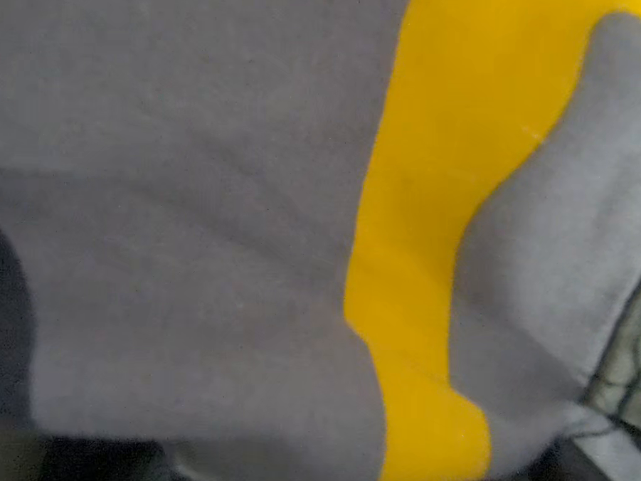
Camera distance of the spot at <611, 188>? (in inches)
Looks like 3.2 inches.
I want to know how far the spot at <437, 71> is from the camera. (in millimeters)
About 75 millimeters.
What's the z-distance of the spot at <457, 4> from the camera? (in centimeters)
Its depth is about 7.2 centimeters.
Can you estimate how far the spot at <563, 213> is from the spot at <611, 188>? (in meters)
Just about 0.010 meters.
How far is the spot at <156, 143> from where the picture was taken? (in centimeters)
Somewhere near 7.1 centimeters.
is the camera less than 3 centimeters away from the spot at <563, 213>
No.
